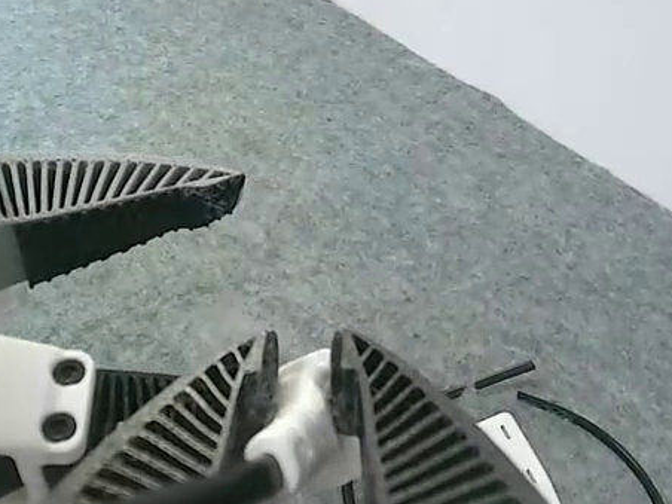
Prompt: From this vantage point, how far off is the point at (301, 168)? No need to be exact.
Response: Around 17 in

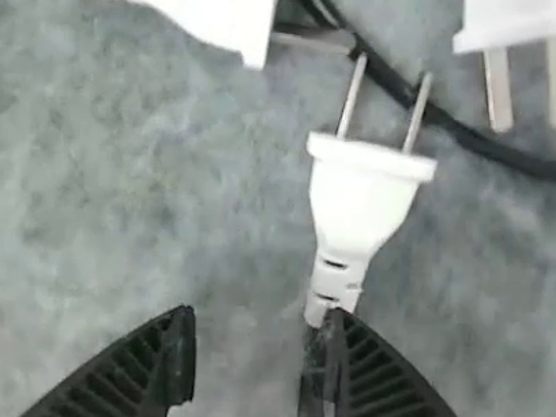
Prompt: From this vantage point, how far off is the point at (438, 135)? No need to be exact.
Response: Around 5 in

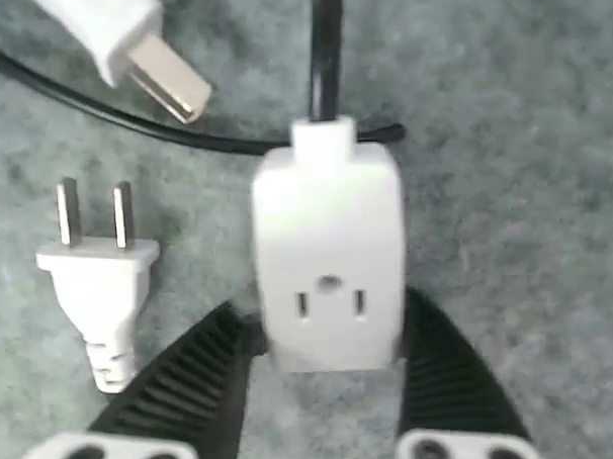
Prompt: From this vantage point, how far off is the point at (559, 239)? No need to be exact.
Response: Around 4 in

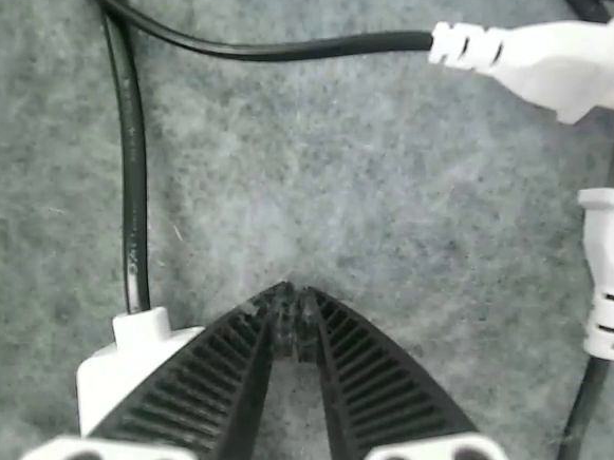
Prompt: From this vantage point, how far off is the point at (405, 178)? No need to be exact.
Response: Around 5 in

